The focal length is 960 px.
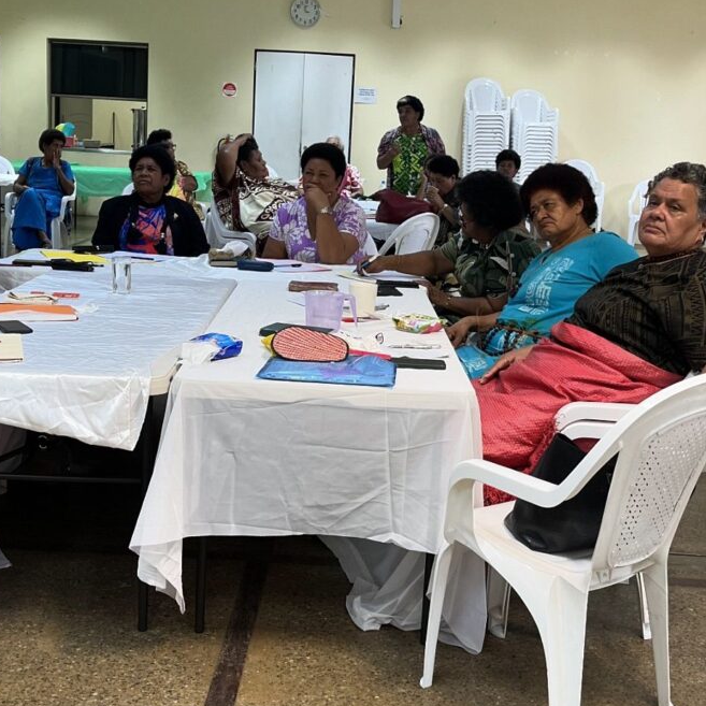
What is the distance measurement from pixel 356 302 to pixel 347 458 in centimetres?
83

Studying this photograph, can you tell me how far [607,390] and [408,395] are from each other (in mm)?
556

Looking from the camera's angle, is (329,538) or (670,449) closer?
(670,449)

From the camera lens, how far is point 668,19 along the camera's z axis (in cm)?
1203

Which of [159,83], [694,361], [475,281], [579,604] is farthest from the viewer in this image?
[159,83]

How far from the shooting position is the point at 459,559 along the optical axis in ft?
7.42

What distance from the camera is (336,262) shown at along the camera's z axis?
13.5 feet

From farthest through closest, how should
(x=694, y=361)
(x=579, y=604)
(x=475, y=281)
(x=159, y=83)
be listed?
(x=159, y=83) → (x=475, y=281) → (x=694, y=361) → (x=579, y=604)

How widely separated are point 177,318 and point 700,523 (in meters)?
1.91

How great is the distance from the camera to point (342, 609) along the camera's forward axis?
8.34ft

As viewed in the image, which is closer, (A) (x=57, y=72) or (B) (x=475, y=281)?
(B) (x=475, y=281)

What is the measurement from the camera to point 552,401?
238cm

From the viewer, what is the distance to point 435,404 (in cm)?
210

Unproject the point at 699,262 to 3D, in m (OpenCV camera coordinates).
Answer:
(0.84, -0.22, 2.33)

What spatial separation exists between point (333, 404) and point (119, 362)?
504mm

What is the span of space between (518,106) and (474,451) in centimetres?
1067

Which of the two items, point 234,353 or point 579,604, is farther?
point 234,353

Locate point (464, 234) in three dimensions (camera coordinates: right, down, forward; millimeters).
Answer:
(428, -454, 3676)

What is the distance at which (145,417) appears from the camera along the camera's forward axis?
2176mm

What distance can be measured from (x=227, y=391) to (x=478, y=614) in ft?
2.72

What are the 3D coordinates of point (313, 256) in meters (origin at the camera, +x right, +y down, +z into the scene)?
(-0.18, -0.43, 4.24)

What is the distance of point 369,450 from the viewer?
2129 mm

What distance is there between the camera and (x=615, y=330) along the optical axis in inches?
94.9
